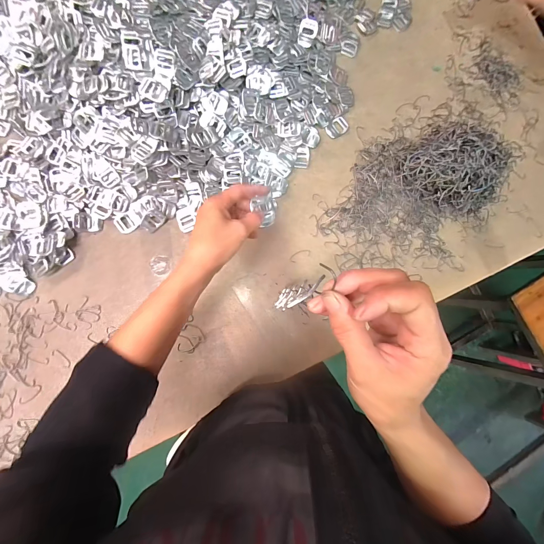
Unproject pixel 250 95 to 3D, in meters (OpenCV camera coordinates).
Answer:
(-0.035, -0.284, 0.462)

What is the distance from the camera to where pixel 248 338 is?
1.517ft

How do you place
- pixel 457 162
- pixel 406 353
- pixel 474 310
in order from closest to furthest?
pixel 406 353, pixel 457 162, pixel 474 310

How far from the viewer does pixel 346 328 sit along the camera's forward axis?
0.593ft

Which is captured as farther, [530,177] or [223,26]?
[530,177]

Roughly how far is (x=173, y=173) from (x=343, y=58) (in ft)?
1.22

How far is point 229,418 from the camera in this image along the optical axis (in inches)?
14.46

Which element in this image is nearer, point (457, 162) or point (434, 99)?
point (457, 162)

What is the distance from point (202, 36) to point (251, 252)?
0.33 m

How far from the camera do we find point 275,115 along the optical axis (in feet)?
1.57

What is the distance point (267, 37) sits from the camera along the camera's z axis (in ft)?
1.50

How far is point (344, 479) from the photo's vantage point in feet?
0.59

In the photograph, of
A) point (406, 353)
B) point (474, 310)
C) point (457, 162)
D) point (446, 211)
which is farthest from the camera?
point (474, 310)

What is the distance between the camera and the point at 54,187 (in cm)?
44.8

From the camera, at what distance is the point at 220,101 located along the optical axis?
0.46 m

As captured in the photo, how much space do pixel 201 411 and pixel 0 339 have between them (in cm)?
32.1

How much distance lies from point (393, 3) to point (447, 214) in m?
0.41

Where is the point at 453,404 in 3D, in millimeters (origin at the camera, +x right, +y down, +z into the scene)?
(813, 597, 1288)

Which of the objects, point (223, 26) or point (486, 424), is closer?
point (223, 26)

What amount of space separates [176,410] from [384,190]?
0.50 meters

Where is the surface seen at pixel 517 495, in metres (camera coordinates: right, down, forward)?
(1.219, 1.110, 1.423)

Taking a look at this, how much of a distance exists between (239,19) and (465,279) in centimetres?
57.3

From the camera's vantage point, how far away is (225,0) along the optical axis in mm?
453
